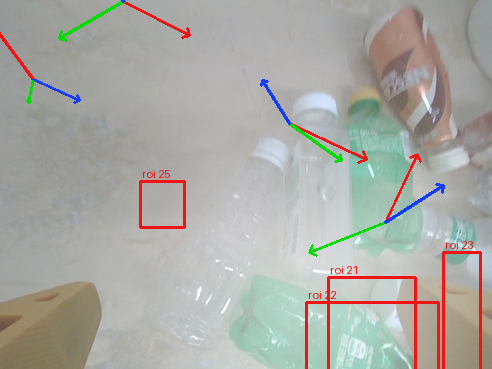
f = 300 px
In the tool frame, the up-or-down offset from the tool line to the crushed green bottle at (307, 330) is 4 in down.
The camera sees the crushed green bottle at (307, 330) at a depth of 8 in.
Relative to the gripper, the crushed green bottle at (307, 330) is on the right.
